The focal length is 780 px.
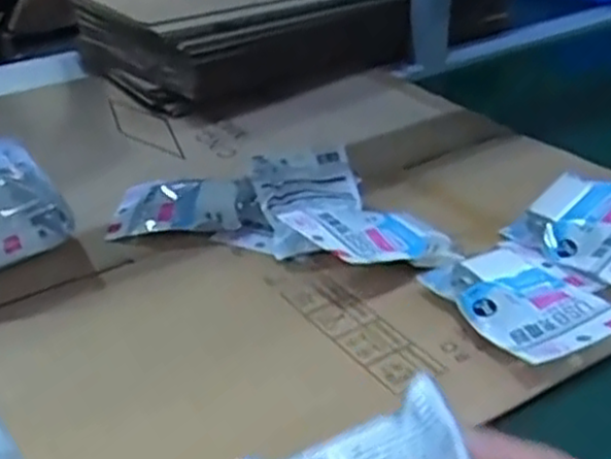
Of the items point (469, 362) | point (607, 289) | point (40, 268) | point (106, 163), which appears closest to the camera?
point (469, 362)

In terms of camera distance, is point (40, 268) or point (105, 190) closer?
point (40, 268)

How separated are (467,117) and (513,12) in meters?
0.48

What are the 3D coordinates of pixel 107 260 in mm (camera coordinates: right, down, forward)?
(-180, 28, 705)

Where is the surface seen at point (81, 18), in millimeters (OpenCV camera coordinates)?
(-320, -302, 1100)

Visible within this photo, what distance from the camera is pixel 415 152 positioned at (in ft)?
3.42

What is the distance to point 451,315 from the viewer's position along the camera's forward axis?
0.60 meters

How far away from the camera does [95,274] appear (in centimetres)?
68.6

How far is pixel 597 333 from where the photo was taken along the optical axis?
541 mm

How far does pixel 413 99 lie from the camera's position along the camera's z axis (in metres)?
1.03

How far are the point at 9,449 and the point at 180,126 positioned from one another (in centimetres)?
54.4

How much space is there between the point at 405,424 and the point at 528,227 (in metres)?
0.43

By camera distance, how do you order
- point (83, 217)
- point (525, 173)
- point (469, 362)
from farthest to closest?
point (525, 173) > point (83, 217) > point (469, 362)

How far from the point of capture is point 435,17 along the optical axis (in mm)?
1121

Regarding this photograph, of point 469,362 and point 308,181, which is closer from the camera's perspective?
point 469,362

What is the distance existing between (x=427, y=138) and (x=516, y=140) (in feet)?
0.41

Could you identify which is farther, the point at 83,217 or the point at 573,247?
the point at 83,217

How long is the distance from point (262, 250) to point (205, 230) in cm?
6.4

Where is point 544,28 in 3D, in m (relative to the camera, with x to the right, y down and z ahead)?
(0.424, -0.357, 1.404)

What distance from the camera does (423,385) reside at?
1.028 ft

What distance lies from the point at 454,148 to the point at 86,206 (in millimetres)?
475

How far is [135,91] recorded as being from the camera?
3.311 feet

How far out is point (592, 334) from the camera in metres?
0.54
